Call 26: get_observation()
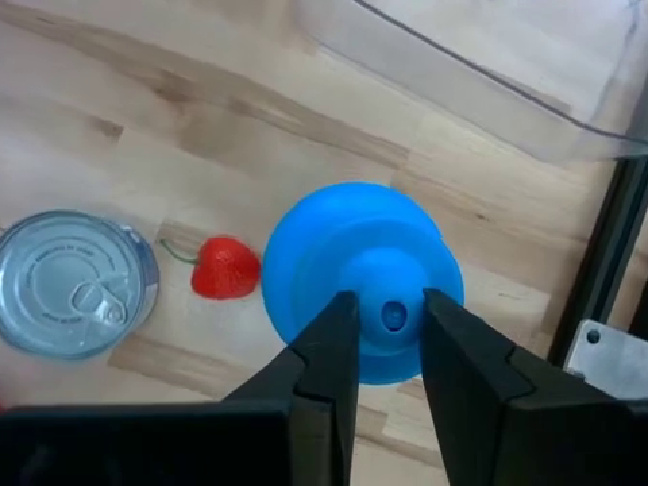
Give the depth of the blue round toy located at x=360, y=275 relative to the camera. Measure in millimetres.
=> 109 mm
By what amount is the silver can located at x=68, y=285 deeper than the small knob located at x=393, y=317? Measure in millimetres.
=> 153 mm
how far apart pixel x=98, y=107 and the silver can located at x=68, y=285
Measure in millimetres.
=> 112 mm
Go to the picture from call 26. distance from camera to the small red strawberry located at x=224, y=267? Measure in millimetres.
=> 261 mm
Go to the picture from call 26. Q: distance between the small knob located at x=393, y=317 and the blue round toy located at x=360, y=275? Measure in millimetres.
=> 13 mm
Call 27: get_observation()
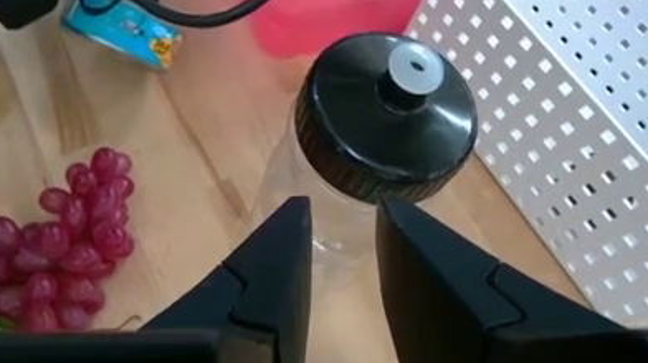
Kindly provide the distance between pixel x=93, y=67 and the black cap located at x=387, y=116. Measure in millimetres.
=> 302 mm
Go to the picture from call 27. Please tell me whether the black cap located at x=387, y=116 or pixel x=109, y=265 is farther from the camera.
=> pixel x=109, y=265
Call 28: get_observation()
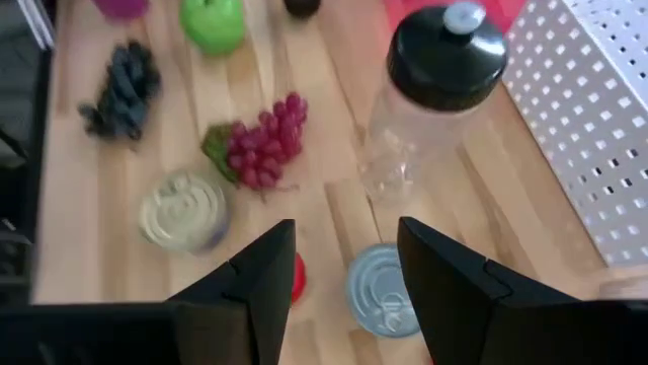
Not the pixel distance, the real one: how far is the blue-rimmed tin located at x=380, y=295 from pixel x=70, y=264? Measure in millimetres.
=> 323 mm
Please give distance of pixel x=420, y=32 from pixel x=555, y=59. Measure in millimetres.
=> 238 mm
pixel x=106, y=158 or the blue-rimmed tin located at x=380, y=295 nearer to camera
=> the blue-rimmed tin located at x=380, y=295
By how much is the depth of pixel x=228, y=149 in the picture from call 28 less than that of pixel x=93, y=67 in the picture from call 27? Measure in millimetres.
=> 53 mm
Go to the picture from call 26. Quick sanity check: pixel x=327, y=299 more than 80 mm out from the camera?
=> yes
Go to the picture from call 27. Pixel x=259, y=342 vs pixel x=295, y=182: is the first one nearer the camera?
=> yes
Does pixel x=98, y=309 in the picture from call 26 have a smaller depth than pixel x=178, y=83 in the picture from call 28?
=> yes
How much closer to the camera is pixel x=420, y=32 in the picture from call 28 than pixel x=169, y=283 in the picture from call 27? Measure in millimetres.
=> 162 mm
